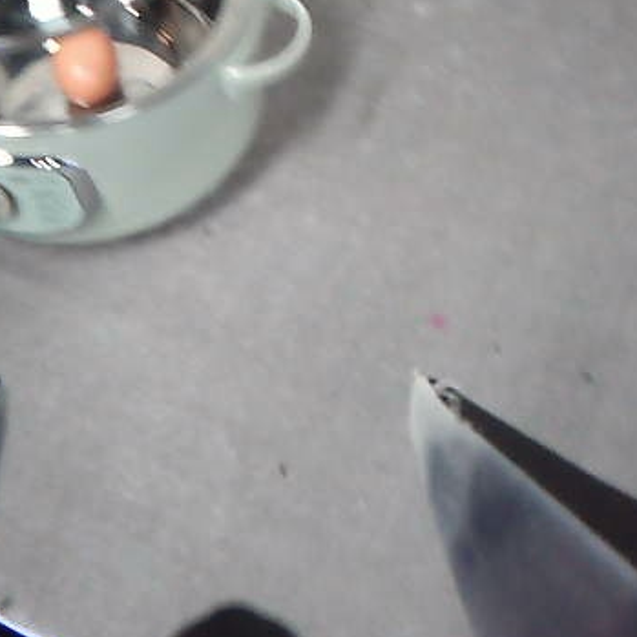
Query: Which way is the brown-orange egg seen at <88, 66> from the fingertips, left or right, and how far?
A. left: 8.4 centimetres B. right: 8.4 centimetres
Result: A. left: 8.4 centimetres
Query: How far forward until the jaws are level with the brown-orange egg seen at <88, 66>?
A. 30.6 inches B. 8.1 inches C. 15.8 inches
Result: C. 15.8 inches
